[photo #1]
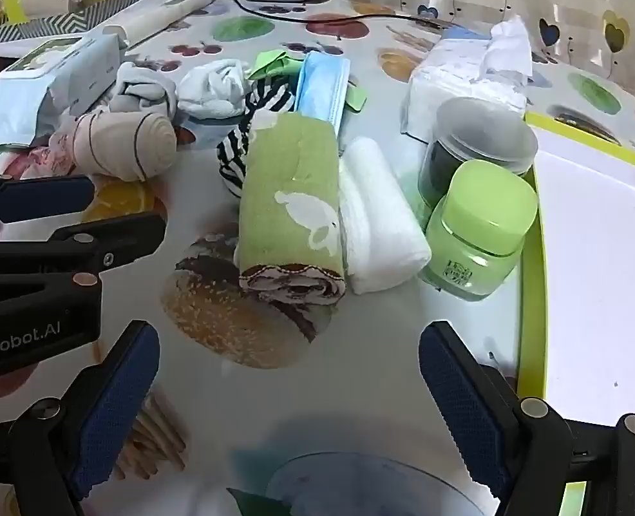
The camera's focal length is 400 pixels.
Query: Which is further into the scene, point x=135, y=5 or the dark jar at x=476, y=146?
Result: Point x=135, y=5.
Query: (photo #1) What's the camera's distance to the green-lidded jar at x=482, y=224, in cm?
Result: 17.3 centimetres.
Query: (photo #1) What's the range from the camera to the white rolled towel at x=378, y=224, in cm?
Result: 21.3 centimetres.
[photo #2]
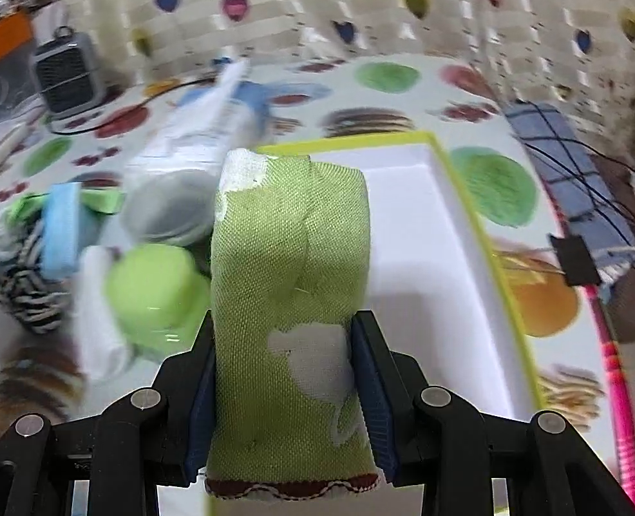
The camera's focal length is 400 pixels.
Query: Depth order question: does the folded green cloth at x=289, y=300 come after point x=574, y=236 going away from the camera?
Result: No.
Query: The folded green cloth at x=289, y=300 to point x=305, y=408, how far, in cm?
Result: 3.0 centimetres.
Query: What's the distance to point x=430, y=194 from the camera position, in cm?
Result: 30.7 centimetres.
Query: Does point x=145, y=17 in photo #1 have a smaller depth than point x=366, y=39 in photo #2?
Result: Yes.
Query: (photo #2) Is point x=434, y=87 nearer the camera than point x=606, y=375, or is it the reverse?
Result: Point x=606, y=375.
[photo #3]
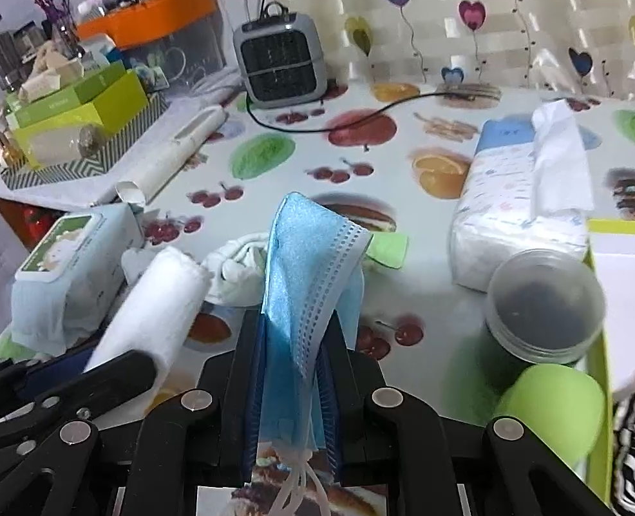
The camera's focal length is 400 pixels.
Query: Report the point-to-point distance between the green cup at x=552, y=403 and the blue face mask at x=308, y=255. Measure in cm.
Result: 13.0 centimetres.
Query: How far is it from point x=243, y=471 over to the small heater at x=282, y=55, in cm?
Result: 52.6 centimetres.
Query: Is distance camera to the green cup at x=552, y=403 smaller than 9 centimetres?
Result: No.
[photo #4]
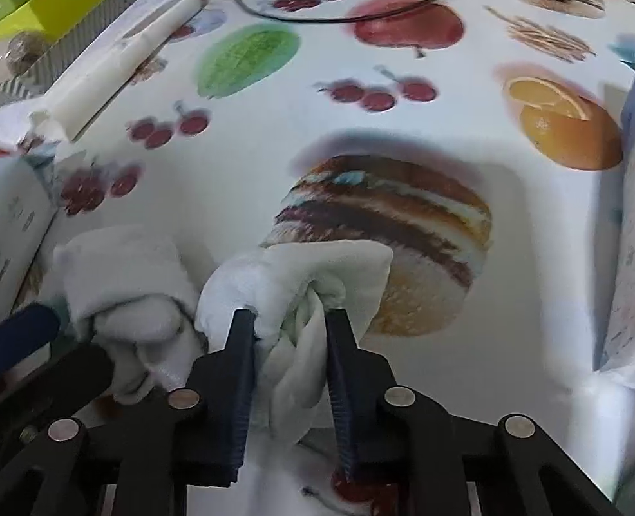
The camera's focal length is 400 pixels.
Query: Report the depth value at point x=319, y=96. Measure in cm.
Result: 22.0 centimetres.
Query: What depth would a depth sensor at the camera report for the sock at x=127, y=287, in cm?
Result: 12.8 centimetres.
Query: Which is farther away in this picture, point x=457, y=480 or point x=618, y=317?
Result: Point x=618, y=317.
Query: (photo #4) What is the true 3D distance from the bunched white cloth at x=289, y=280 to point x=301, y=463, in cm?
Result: 6.7 centimetres.
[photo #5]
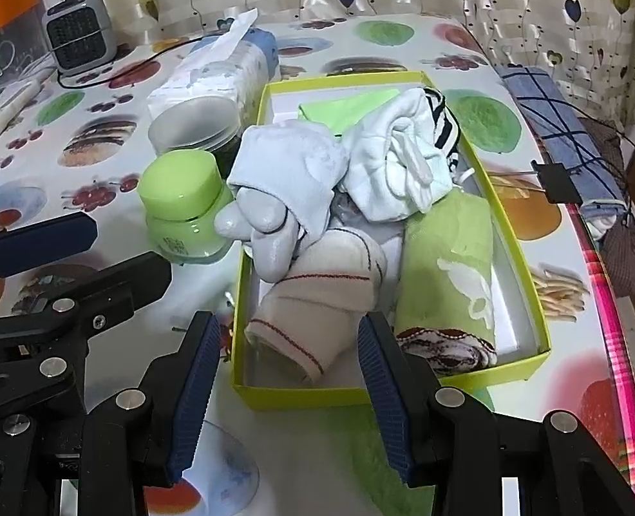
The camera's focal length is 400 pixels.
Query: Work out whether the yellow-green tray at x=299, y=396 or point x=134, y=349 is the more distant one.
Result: Point x=134, y=349.
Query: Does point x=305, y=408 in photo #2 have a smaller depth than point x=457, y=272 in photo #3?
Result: Yes.
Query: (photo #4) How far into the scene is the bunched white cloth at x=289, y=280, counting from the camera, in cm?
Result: 11.4 centimetres.
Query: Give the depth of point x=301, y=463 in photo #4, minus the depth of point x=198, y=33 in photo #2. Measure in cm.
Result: -47.0 centimetres.
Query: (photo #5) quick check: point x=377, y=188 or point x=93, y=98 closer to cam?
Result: Point x=377, y=188.
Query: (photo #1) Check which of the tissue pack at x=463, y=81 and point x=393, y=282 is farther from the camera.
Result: The tissue pack at x=463, y=81.
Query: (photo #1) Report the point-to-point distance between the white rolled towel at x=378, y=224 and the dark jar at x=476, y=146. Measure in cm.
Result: 7.3 centimetres.
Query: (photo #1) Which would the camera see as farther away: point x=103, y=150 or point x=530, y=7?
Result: Point x=530, y=7.
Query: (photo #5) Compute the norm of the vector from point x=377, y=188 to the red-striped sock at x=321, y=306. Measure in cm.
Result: 6.9 centimetres.
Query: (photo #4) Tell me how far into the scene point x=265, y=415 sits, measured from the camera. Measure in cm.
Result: 11.4 centimetres.
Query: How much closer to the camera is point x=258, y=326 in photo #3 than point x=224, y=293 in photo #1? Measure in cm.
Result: 10.3 centimetres.
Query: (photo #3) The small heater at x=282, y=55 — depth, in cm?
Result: 48.7 centimetres.
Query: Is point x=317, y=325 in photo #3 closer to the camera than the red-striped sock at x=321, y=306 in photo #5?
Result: Yes.
